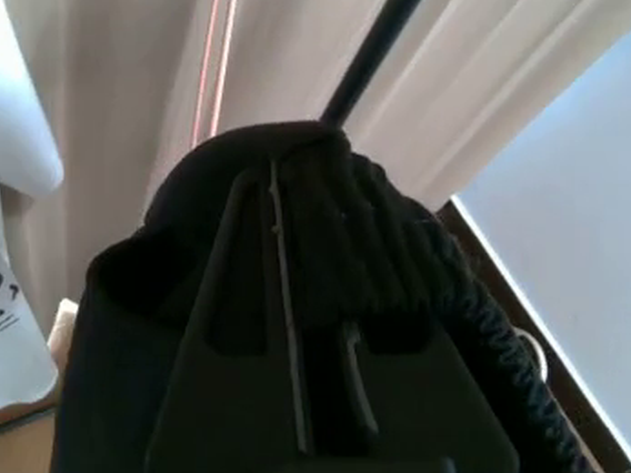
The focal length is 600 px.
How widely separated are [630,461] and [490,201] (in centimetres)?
71.4

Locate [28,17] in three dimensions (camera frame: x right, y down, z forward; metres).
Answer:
(-0.253, -0.194, 0.489)

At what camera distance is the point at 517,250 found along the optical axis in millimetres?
1654

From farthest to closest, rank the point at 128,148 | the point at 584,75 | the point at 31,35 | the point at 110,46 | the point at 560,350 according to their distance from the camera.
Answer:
the point at 560,350 > the point at 584,75 > the point at 128,148 > the point at 110,46 > the point at 31,35

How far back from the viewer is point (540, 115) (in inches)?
57.42

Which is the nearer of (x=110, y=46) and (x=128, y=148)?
(x=110, y=46)

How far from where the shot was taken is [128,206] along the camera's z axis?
0.881 metres

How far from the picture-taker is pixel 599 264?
1.483 metres

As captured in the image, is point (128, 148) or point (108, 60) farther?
point (128, 148)

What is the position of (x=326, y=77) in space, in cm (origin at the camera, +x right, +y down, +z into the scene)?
(1.3, -21.6, 79.8)

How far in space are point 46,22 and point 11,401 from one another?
572mm

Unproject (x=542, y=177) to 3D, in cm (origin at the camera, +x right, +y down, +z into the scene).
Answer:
(55.2, -14.9, 152.3)

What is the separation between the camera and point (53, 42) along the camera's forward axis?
566 mm

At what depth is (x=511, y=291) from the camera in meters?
1.703

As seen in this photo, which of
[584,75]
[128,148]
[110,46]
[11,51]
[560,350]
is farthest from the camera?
[560,350]

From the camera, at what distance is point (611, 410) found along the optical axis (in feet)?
5.166

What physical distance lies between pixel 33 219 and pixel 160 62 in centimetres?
29.1

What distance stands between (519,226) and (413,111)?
2.173 ft

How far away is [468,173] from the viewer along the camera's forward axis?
163.1cm

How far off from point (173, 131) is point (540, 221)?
1126 millimetres

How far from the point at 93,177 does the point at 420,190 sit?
1.011 meters

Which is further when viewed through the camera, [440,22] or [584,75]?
[584,75]

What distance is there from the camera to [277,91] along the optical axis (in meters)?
0.812
